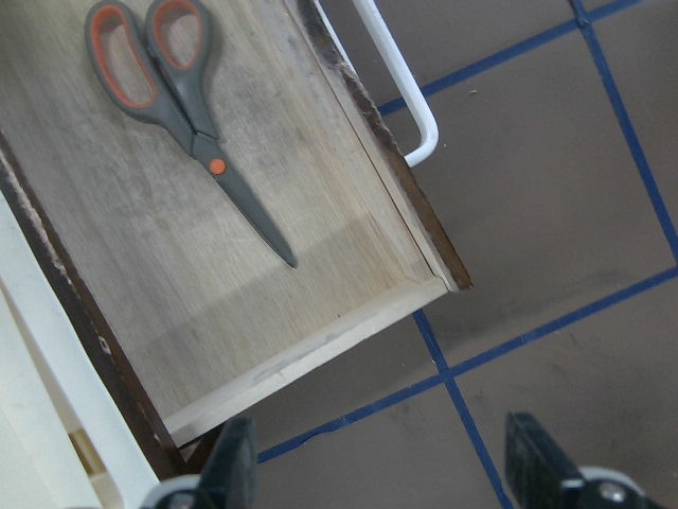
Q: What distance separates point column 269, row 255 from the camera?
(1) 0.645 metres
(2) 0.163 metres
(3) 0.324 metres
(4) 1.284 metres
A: (3)
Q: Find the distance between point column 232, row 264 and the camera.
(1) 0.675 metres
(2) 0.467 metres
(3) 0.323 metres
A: (3)
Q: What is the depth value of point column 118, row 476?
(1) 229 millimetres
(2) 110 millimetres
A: (1)
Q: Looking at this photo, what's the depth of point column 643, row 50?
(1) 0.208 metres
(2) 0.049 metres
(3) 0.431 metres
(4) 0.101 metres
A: (3)
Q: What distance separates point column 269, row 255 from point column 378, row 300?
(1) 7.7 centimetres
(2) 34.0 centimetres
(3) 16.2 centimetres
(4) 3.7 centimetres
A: (1)
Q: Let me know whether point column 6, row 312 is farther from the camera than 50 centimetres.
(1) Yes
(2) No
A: (2)
